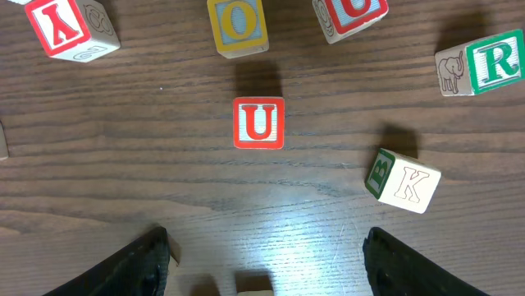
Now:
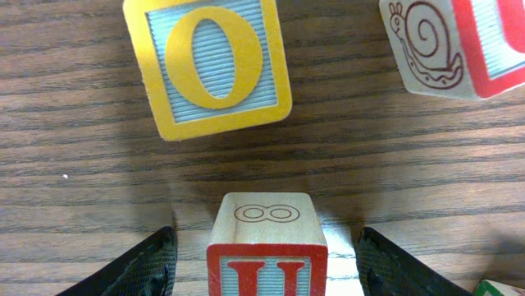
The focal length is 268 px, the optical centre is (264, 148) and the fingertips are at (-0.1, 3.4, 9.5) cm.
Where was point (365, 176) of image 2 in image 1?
[311, 88]
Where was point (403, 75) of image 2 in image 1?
[324, 35]
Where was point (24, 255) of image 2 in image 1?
[135, 134]
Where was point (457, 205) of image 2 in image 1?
[360, 104]
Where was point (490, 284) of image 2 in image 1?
[384, 150]
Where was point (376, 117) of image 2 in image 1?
[314, 57]
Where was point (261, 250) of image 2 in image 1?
[255, 101]
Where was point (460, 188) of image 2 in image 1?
[361, 95]
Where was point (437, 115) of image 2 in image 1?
[344, 55]
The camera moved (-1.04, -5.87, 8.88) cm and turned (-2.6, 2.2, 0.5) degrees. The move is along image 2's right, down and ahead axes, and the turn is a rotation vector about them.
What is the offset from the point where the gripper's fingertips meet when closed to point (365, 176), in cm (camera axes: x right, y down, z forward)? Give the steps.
Same point in image 1: (311, 88)
Lens distortion: small
Without the rotation = (311, 88) rotated by (2.6, -2.2, -0.5) degrees = (300, 75)
Disparity in y = 75 − 176 = -101 px
Pixels from centre = 75 − 148 = -73 px
Depth = (focal length × move down − pixels from centre × move ahead) ÷ disparity = (268 × (-5.87) − (-73) × 8.88) ÷ (-101) = (-1573.16 − (-648.24)) ÷ (-101) = -924.92 ÷ (-101) = 9.2 cm
Right of the camera = (x − centre x) × depth ÷ focal length = (365 − 264) × 9.2 ÷ 268 = 3.5 cm
Down from the camera = (y − centre y) × depth ÷ focal length = (176 − 148) × 9.2 ÷ 268 = 1.0 cm
Offset = (right, down, depth) − fingertips = (3.5, 1.0, 9.2) − (-0.1, 3.4, 9.5) = (3.6, -2.4, -0.3) cm
If I closed now, would that point be between the fingertips? no
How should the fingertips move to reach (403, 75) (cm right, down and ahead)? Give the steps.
Same point in image 1: (324, 35)
Lens distortion: small
Without the rotation = (324, 35) rotated by (2.6, -2.2, -0.5) degrees = (313, 21)
Disparity in x = 313 − 403 = -90 px
Pixels from centre = 313 − 264 = 49 px
Depth = (focal length × move right − pixels from centre × move ahead) ÷ disparity = (268 × (-1.04) − 49 × 8.88) ÷ (-90) = (-278.72 − 435.12) ÷ (-90) = -713.84 ÷ (-90) = 7.9 cm
Right of the camera = (x − centre x) × depth ÷ focal length = (403 − 264) × 7.9 ÷ 268 = 4.1 cm
Down from the camera = (y − centre y) × depth ÷ focal length = (75 − 148) × 7.9 ÷ 268 = -2.2 cm
Offset = (right, down, depth) − fingertips = (4.1, -2.2, 7.9) − (-0.1, 3.4, 9.5) = (4.2, -5.6, -1.6) cm
If I closed now, would that point be between the fingertips? no
